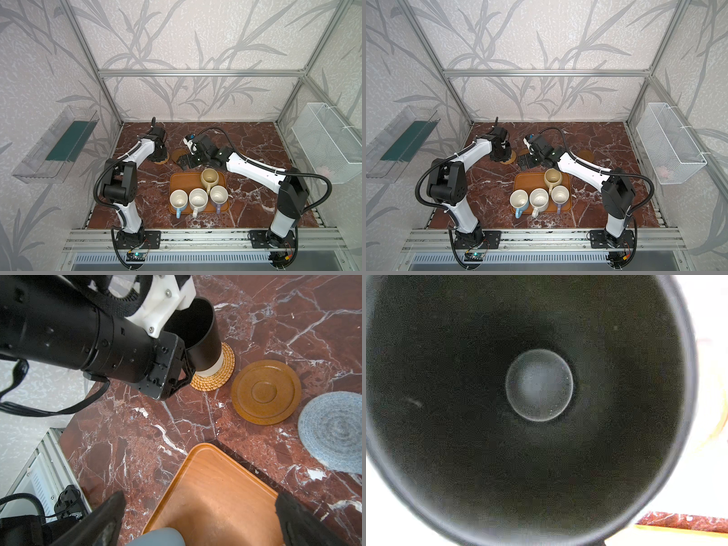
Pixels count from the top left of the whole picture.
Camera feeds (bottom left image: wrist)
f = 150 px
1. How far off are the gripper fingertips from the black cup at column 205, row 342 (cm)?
roughly 18.9 centimeters
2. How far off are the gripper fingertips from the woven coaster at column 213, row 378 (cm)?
roughly 24.2 centimeters
